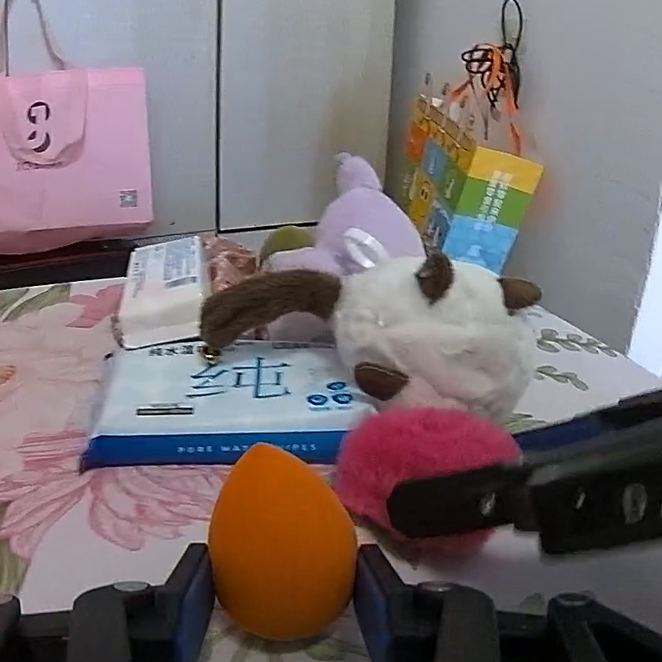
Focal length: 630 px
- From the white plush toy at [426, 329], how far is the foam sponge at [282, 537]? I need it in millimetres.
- 117 mm
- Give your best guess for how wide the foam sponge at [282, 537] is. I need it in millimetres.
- 35 mm
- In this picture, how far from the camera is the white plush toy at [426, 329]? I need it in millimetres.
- 224 mm
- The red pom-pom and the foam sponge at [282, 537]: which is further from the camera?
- The red pom-pom
